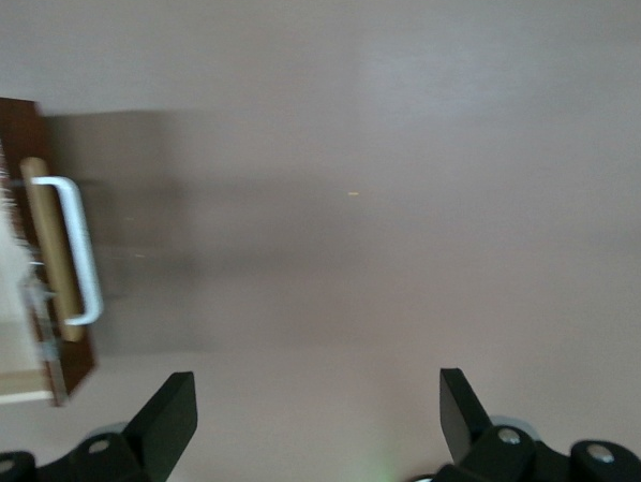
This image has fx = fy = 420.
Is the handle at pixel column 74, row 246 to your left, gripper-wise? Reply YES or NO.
YES.
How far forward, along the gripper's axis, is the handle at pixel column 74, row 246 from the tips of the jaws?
31.9 cm.
